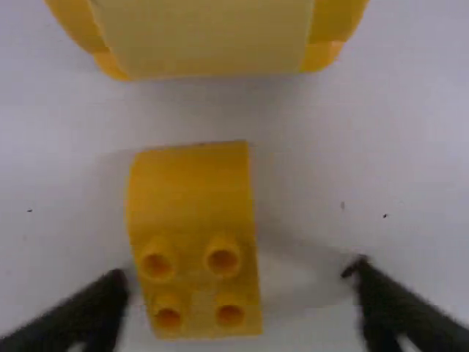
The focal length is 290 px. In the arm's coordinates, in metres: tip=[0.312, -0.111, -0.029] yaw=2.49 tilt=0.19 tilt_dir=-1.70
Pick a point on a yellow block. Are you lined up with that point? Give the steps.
Yellow block: pixel (194, 237)
Spot straight below the gripper: (242, 282)
Error right in the image ≈ -0.009 m
Error up in the image ≈ 0.027 m
Image right, in the arm's axes = (cos(yaw), sin(yaw)) = (cos(2.49), sin(2.49)) = (-0.795, 0.606)
Image up, in the arm's axes = (-sin(yaw), cos(yaw)) = (-0.606, -0.795)
Move = error right * image right + error up * image up = -0.009 * (-0.795, 0.606) + 0.027 * (-0.606, -0.795) = (-0.009, -0.027) m
Goal = tip + move = (0.312, -0.111) + (-0.009, -0.027) = (0.303, -0.138) m
Length of the move = sqrt((-0.009)^2 + (-0.027)^2) = 0.028 m
Lined up (within 0.02 m)? 0.028 >= 0.02, so no
